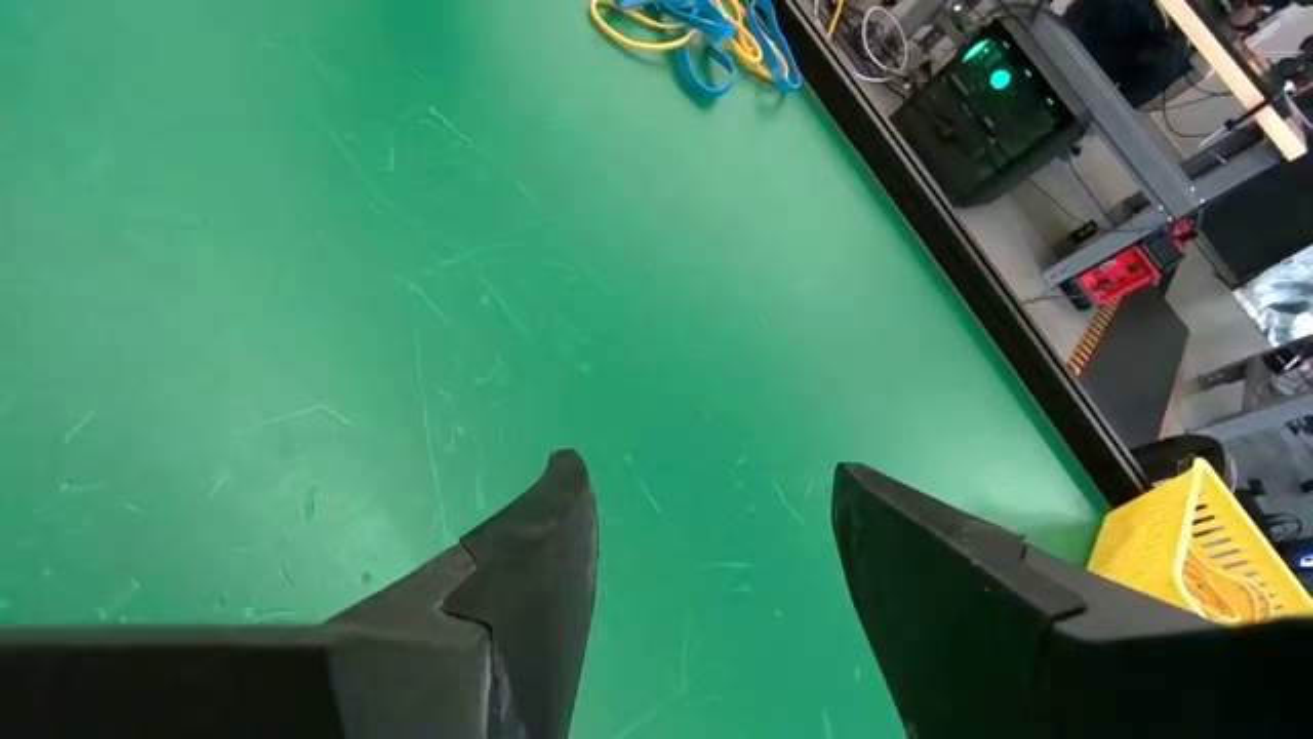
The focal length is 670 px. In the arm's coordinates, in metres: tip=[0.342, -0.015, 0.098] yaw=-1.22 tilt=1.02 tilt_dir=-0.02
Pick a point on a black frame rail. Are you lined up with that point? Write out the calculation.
Black frame rail: at (1104, 458)
Where the gripper would land if it went straight down: (516, 606)
Offset right in the picture ≈ 0.340 m
Offset up in the picture ≈ 0.120 m
Picture right, in the arm's axes = (cos(yaw), sin(yaw)) = (cos(-1.22), sin(-1.22)) = (0.344, -0.939)
Picture up, in the arm's axes = (-sin(yaw), cos(yaw)) = (0.939, 0.344)
Move = offset right * picture right + offset up * picture up = 0.340 * (0.344, -0.939) + 0.120 * (0.939, 0.344) = (0.230, -0.278) m
Target = tip + move = (0.342, -0.015) + (0.230, -0.278) = (0.572, -0.293) m
Distance to move = sqrt(0.230^2 + (-0.278)^2) = 0.361 m
Lined up (within 0.02 m)? 0.361 >= 0.02, so no
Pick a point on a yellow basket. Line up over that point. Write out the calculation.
Yellow basket: at (1182, 547)
Where the gripper would land if it went straight down: (516, 606)
Offset right in the picture ≈ 0.277 m
Offset up in the picture ≈ 0.046 m
Picture right, in the arm's axes = (cos(yaw), sin(yaw)) = (cos(-1.22), sin(-1.22)) = (0.344, -0.939)
Picture up, in the arm's axes = (-sin(yaw), cos(yaw)) = (0.939, 0.344)
Move = offset right * picture right + offset up * picture up = 0.277 * (0.344, -0.939) + 0.046 * (0.939, 0.344) = (0.138, -0.244) m
Target = tip + move = (0.342, -0.015) + (0.138, -0.244) = (0.480, -0.259) m
Distance to move = sqrt(0.138^2 + (-0.244)^2) = 0.280 m
Lined up already (within 0.02 m)? 0.280 >= 0.02, so no
